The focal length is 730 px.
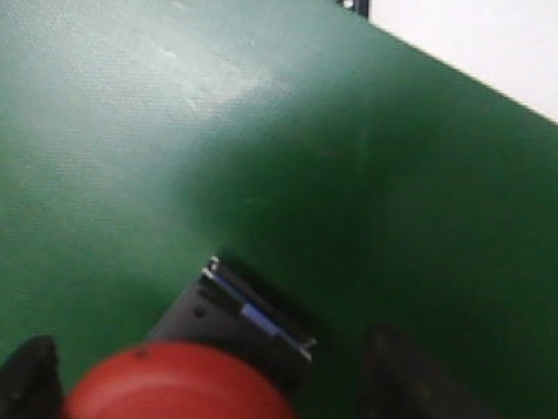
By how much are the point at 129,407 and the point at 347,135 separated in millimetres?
92

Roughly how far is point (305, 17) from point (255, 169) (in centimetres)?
3.7

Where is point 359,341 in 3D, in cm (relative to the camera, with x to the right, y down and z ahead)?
(1.9, 3.1, 17.5)

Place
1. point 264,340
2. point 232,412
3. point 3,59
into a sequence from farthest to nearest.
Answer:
1. point 3,59
2. point 264,340
3. point 232,412

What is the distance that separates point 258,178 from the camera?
6.78 inches

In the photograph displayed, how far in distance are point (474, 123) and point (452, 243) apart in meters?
0.028

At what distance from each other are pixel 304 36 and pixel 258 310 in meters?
0.063

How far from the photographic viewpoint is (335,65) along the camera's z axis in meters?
0.170

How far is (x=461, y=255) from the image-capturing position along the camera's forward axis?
17.4 cm

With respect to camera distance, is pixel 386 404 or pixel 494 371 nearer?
pixel 386 404

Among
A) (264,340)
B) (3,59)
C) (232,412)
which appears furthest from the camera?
(3,59)

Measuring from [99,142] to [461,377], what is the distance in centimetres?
10.0

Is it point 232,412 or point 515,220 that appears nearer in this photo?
point 232,412

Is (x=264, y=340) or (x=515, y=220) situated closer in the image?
(x=264, y=340)

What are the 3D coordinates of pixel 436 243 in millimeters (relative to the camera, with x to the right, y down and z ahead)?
(36, 8, 174)

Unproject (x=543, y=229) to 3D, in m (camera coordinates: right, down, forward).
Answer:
(0.059, 0.004, 0.173)

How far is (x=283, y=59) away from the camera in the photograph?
170mm

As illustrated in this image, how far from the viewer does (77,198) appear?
173 millimetres

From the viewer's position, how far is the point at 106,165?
17.2cm

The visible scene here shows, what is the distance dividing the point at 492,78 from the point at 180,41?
11.4cm

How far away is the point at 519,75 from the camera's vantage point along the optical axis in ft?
0.789

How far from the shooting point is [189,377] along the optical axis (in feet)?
0.331

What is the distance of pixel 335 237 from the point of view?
173 mm
